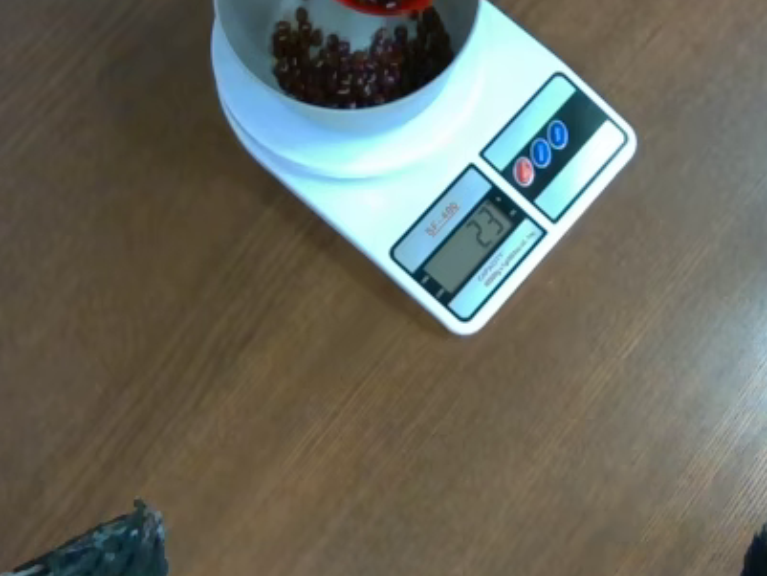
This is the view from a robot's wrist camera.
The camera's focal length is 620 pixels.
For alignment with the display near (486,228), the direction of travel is right.
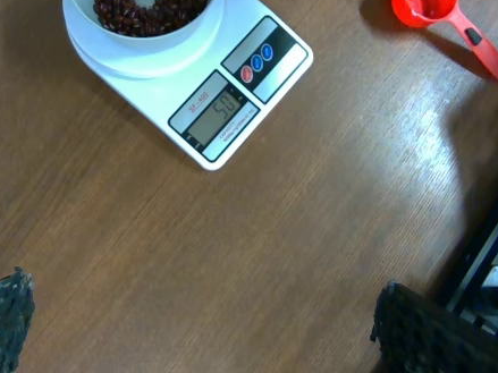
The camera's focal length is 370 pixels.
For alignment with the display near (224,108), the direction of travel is right.
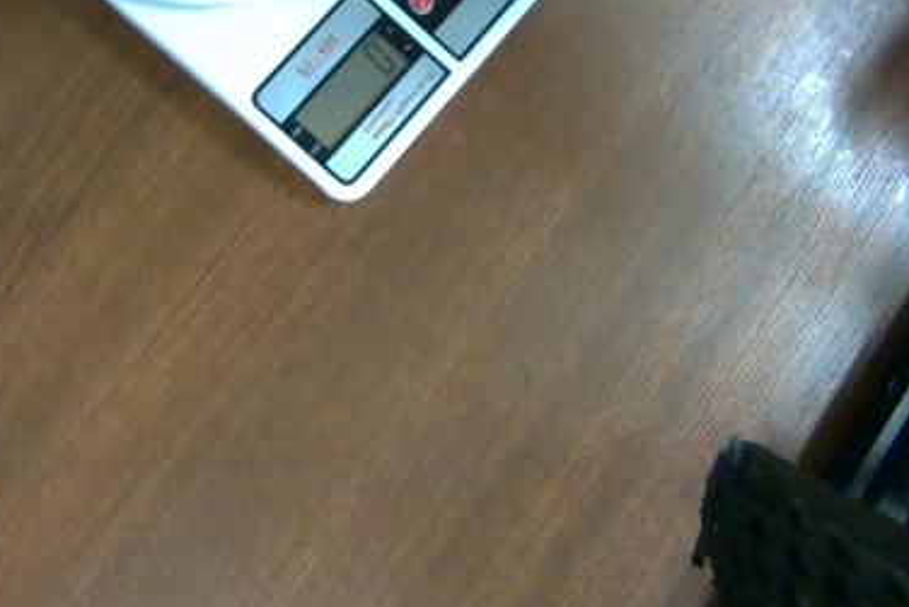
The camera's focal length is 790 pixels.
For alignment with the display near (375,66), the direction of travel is right.
